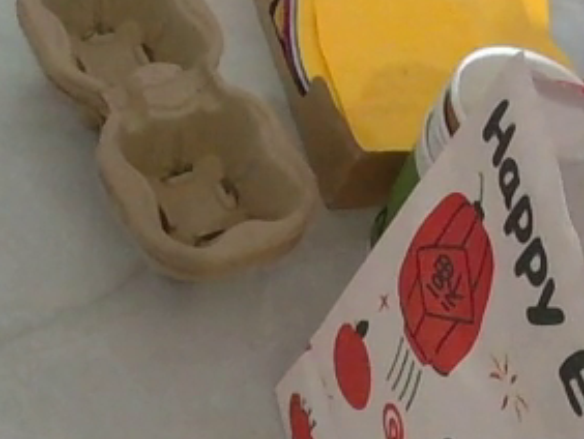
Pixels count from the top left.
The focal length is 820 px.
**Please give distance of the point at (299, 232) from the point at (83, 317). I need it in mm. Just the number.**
122

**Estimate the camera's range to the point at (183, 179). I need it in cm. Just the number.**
46.6

